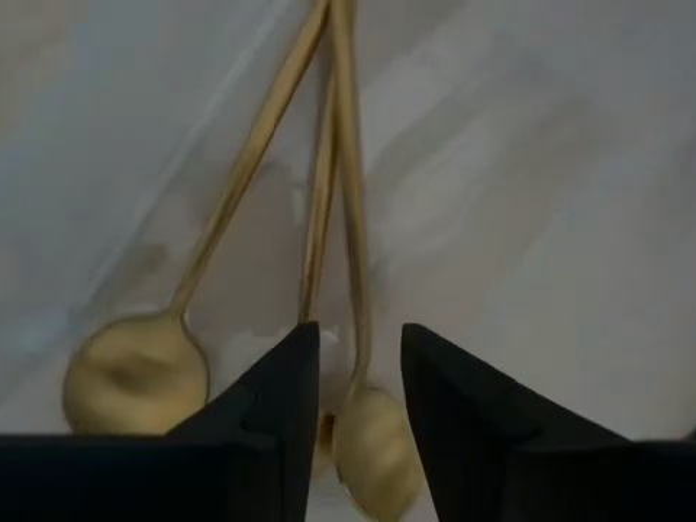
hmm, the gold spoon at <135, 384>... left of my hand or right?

left

